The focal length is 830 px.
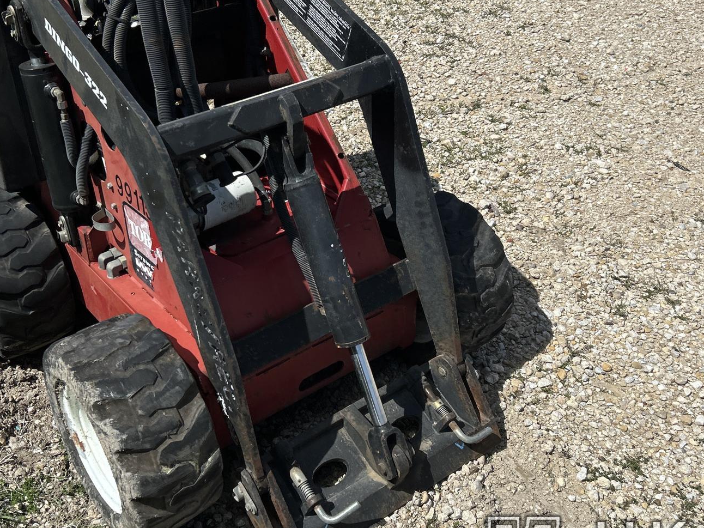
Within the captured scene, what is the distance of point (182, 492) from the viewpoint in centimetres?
272

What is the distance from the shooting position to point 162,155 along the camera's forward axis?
8.28ft

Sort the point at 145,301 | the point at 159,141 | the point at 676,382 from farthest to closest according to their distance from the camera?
the point at 676,382 → the point at 145,301 → the point at 159,141

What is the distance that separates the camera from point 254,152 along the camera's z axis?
334 cm

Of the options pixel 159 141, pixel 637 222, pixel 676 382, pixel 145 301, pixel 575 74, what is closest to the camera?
pixel 159 141

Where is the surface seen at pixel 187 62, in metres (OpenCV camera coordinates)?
(-0.59, -0.72, 2.92)

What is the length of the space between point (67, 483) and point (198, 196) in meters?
1.35

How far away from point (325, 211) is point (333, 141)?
2.07ft

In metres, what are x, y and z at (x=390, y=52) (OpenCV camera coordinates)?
(0.14, -0.75, 2.94)

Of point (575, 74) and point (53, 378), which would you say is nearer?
point (53, 378)

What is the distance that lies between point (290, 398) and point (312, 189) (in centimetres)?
84

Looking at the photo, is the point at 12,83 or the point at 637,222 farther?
the point at 637,222

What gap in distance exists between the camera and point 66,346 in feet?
9.42

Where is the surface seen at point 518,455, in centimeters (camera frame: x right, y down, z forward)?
(66, 76, 341)

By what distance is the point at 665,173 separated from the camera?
5168mm

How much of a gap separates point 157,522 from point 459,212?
167 centimetres

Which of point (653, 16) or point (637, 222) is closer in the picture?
point (637, 222)

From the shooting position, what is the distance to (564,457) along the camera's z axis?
3404 mm

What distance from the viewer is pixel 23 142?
3.35 metres

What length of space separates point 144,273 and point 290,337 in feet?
2.10

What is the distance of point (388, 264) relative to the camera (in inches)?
131

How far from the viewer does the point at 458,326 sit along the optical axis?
10.6 ft

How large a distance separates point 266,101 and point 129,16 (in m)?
0.67
